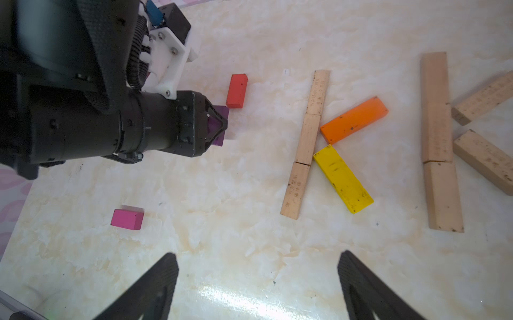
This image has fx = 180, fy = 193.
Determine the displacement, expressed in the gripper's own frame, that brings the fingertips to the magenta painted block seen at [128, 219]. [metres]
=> 0.236 m left / 0.152 m down / 0.189 m forward.
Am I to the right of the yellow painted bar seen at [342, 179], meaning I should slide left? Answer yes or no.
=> No.
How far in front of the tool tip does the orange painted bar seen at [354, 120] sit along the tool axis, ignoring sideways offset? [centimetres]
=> 19.7 cm.
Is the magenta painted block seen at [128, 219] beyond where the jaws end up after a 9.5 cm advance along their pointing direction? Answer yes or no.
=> Yes.
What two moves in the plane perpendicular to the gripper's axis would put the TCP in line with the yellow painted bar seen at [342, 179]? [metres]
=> 0.120 m right / 0.044 m down.
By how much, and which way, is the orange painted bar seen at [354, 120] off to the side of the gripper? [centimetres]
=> 14.4 cm right.
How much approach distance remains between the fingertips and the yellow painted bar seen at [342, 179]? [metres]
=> 0.149 m.
